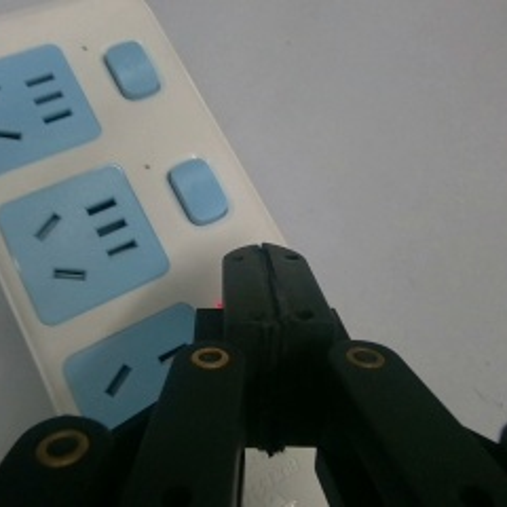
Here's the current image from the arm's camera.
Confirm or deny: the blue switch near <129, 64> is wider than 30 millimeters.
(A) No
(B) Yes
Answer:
(A) No
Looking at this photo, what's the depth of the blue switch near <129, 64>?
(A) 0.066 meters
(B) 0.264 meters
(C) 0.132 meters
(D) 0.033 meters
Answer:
(C) 0.132 meters
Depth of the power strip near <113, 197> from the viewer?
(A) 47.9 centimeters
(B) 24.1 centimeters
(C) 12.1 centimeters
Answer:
(C) 12.1 centimeters
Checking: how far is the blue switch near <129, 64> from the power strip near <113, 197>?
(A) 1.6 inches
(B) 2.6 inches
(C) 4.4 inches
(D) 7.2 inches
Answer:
(A) 1.6 inches
